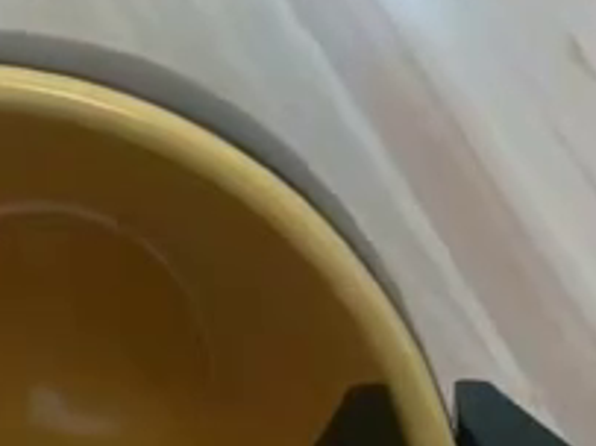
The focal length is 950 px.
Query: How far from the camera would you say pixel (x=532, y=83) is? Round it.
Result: Approx. 13 inches
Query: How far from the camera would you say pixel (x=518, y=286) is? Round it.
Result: Approx. 13 inches
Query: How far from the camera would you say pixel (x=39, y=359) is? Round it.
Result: Approx. 6 inches
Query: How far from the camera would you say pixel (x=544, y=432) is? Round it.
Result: Approx. 3 inches
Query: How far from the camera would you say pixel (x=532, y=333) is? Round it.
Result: Approx. 13 inches
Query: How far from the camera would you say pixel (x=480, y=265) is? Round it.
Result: Approx. 13 inches
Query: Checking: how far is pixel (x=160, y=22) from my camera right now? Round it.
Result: Approx. 13 inches
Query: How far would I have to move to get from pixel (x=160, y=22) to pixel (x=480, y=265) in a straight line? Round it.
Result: Approx. 5 inches
